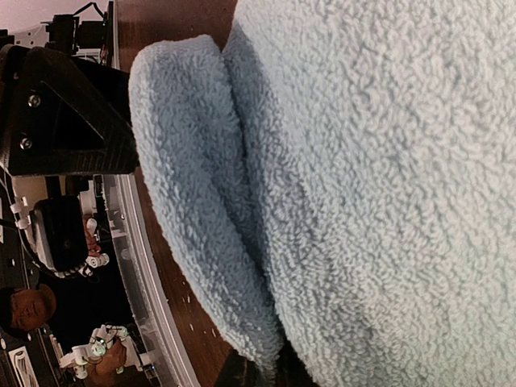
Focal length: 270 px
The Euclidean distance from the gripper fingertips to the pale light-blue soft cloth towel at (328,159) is 7.0 cm.
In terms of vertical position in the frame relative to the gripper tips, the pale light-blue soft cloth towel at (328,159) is further up.
